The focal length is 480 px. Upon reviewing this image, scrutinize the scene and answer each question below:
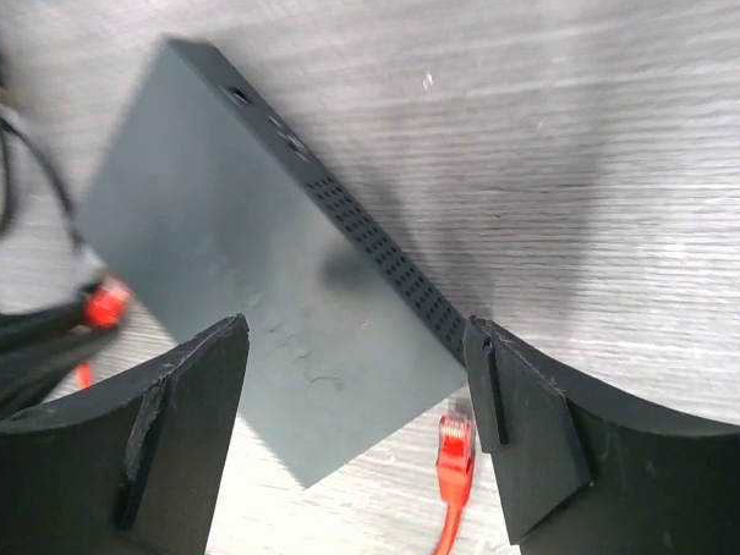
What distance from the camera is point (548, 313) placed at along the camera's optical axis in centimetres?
16.8

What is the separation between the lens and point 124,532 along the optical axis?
0.249ft

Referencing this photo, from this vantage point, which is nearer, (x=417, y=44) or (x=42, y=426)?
(x=42, y=426)

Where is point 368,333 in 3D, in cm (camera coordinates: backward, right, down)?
(-17.0, 0.0, 2.0)

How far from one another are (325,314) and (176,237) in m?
0.070

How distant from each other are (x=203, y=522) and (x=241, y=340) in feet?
0.160

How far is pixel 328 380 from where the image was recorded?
18.4 cm

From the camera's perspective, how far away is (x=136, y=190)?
7.49 inches

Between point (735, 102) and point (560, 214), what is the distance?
53 millimetres

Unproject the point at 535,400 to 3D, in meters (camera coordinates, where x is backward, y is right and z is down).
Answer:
(-0.096, 0.033, 0.024)

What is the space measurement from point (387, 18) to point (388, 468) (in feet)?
0.602

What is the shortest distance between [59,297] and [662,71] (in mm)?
304

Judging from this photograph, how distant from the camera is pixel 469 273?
0.572 feet

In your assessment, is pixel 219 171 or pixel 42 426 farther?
pixel 219 171

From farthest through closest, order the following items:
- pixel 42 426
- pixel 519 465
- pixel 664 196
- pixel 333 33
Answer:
pixel 333 33 > pixel 664 196 > pixel 519 465 > pixel 42 426

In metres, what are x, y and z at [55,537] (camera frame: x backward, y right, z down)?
(-0.063, -0.042, 0.035)

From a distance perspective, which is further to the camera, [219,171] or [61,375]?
[61,375]

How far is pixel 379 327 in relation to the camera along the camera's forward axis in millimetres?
167

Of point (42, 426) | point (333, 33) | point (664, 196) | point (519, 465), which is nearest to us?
point (42, 426)

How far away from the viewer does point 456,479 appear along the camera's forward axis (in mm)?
191

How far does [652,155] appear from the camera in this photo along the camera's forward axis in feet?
0.463

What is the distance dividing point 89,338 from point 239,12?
0.164m

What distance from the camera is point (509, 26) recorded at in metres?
0.144
